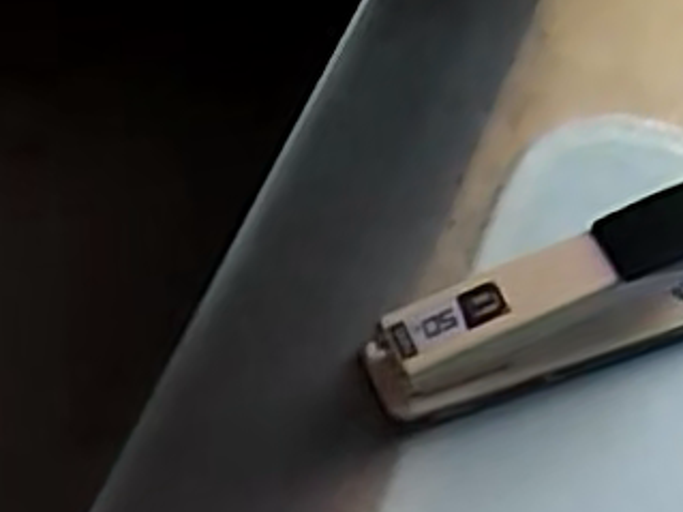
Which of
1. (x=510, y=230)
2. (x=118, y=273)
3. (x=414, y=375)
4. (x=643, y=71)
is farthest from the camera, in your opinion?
(x=118, y=273)

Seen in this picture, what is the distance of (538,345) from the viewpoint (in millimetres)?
481

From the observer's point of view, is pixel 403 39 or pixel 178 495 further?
pixel 403 39

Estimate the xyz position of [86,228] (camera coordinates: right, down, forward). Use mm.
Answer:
(-322, -35, 1686)

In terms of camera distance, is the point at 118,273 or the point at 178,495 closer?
the point at 178,495

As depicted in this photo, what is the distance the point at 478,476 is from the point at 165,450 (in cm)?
10.8

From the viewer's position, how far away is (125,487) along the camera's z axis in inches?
18.27

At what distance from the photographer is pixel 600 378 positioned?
1.620 feet

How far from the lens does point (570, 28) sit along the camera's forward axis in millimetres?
601

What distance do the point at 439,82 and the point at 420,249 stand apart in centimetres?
8.4

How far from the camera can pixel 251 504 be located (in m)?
0.46

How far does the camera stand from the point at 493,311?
1.506ft

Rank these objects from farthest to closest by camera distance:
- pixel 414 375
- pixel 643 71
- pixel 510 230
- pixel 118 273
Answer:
pixel 118 273 → pixel 643 71 → pixel 510 230 → pixel 414 375

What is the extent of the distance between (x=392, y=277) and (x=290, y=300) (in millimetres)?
41

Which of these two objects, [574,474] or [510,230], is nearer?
[574,474]

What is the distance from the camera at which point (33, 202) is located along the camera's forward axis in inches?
66.64

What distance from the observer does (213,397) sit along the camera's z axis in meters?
0.48

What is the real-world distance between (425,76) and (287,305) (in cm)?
12.6

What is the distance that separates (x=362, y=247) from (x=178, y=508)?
0.13 meters

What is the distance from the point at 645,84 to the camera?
0.59 metres

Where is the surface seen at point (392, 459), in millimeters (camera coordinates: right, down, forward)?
(18, 70, 469)

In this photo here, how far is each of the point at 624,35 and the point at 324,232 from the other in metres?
0.18

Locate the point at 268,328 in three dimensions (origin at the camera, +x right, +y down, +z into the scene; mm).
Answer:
(-27, 27, 499)
